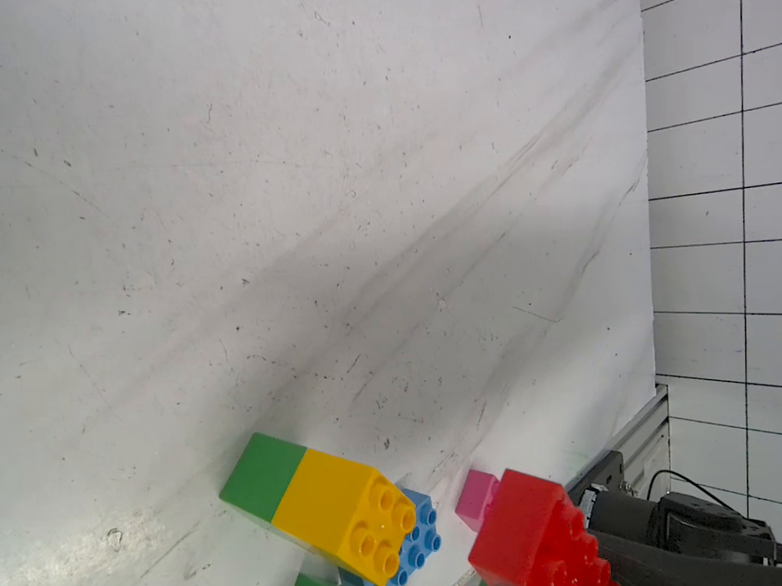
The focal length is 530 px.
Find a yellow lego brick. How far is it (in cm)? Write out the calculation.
Location: (343, 511)
Opposite edges: (291, 481), (403, 541)
Size in the image = √((403 - 291)² + (541 - 481)²) = 127 px
Actual size ≈ 4.7 cm
Distance from the camera = focal length × actual size / size in the image = 530 × 4.7 / 127 = 19.6 cm
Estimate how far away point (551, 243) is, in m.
0.467
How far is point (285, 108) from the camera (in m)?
0.257
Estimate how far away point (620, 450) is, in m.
0.582
